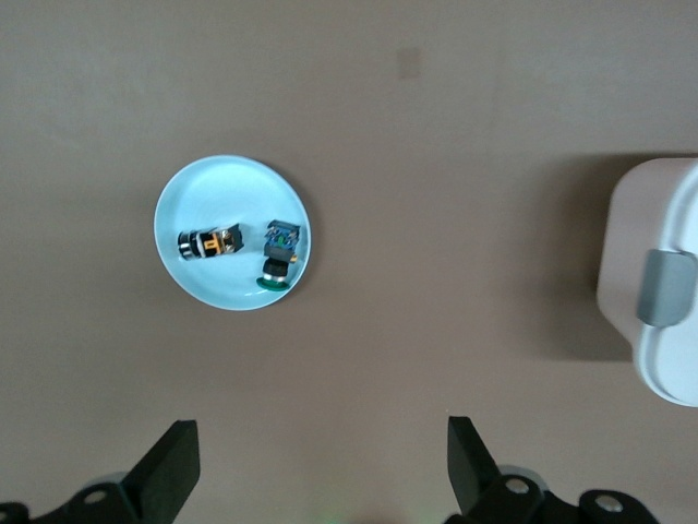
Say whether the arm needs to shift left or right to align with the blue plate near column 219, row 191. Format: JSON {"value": "left"}
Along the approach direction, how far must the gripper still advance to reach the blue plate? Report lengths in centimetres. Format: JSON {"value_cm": 34.1}
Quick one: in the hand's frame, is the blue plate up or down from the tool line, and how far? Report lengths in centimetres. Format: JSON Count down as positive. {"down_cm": -12.1}
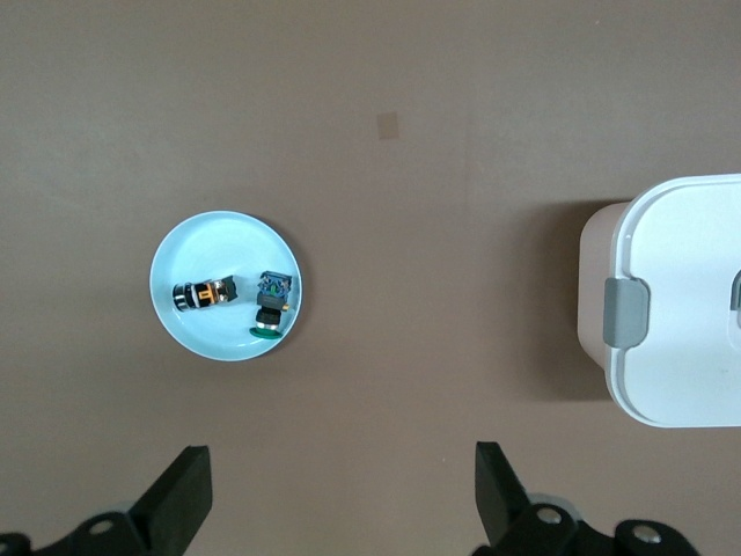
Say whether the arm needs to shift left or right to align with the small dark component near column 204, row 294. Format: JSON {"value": "left"}
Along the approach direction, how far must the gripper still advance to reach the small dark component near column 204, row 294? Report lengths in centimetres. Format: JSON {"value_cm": 36.5}
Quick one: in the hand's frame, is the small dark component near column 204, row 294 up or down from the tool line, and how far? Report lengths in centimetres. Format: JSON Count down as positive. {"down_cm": -1.6}
